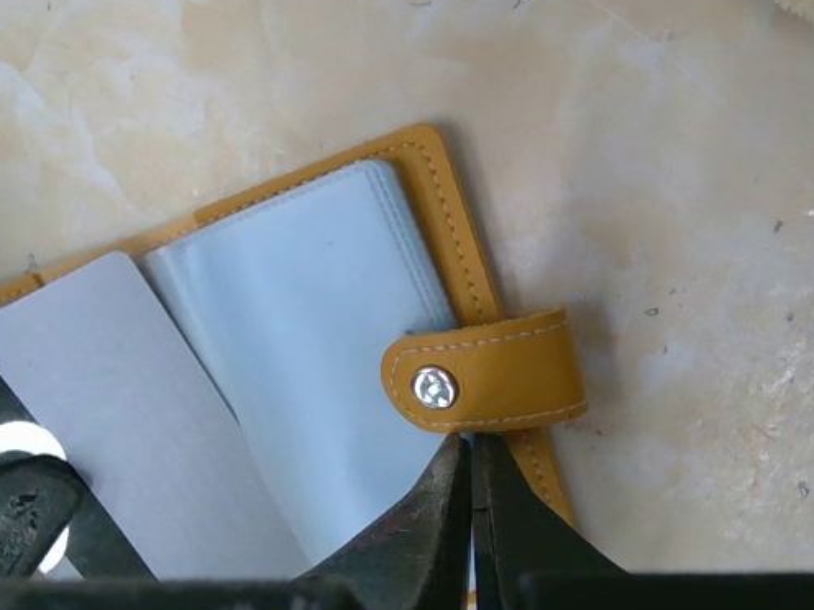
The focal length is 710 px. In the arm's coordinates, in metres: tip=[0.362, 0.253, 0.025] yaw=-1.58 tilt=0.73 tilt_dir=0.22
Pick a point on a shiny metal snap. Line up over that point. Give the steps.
Shiny metal snap: at (434, 384)
Going straight down, the gripper lands at: (482, 436)
Offset right in the image ≈ -0.006 m
Offset up in the image ≈ 0.015 m
Image right, in the arm's axes = (cos(yaw), sin(yaw)) = (cos(-1.58), sin(-1.58)) = (-0.009, -1.000)
Image up, in the arm's axes = (-sin(yaw), cos(yaw)) = (1.000, -0.009)
Move = offset right × image right + offset up × image up = -0.006 × (-0.009, -1.000) + 0.015 × (1.000, -0.009) = (0.015, 0.006) m
Target = tip + move = (0.362, 0.253) + (0.015, 0.006) = (0.377, 0.259) m
Distance to move = √(0.015² + 0.006²) = 0.016 m
Lined up already (within 0.02 m)? 0.016 < 0.02, so yes
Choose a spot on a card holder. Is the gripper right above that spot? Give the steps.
Card holder: at (409, 151)
Going straight down, the gripper lands at: (482, 436)
Offset right in the image ≈ -0.015 m
Offset up in the image ≈ 0.060 m
Image right, in the arm's axes = (cos(yaw), sin(yaw)) = (cos(-1.58), sin(-1.58)) = (-0.009, -1.000)
Image up, in the arm's axes = (-sin(yaw), cos(yaw)) = (1.000, -0.009)
Move = offset right × image right + offset up × image up = -0.015 × (-0.009, -1.000) + 0.060 × (1.000, -0.009) = (0.060, 0.014) m
Target = tip + move = (0.362, 0.253) + (0.060, 0.014) = (0.422, 0.267) m
Distance to move = √(0.060² + 0.014²) = 0.062 m
Lined up (within 0.02 m)? 0.062 ≥ 0.02, so no
